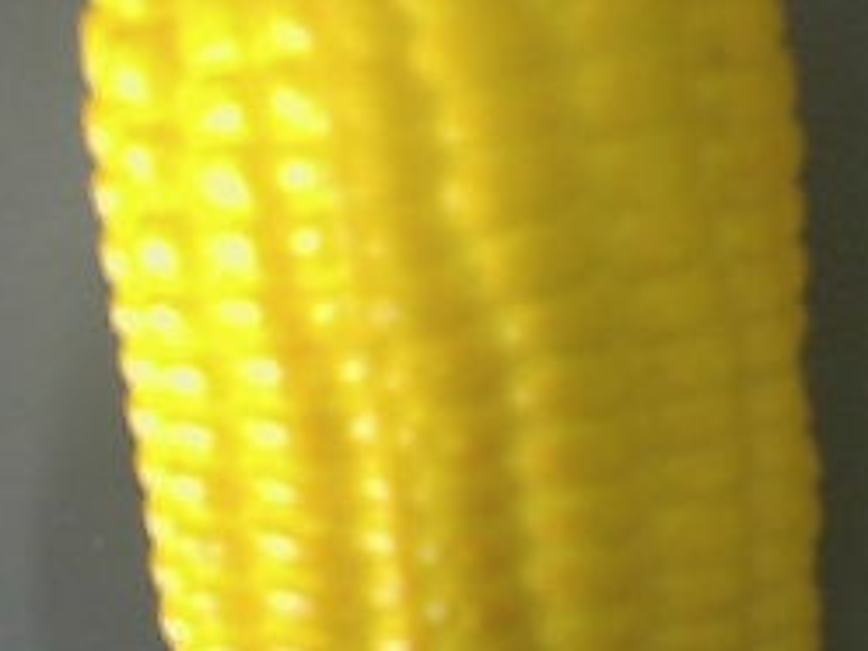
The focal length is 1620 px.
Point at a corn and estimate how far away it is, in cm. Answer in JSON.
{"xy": [449, 145], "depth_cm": 10.4}
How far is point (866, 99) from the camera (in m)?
0.14
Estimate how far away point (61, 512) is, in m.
0.15
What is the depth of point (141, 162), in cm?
10.9
